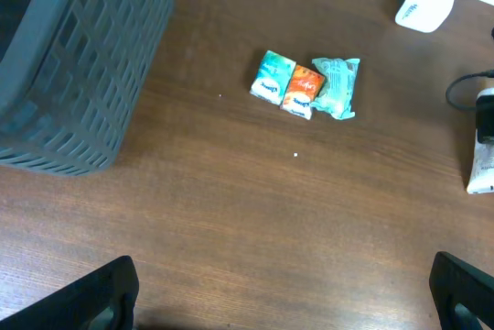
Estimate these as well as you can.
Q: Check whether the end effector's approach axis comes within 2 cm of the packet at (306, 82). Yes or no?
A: no
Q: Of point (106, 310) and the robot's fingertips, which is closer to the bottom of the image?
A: point (106, 310)
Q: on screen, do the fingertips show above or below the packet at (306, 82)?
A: below
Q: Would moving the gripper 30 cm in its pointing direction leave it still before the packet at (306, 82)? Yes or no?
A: yes
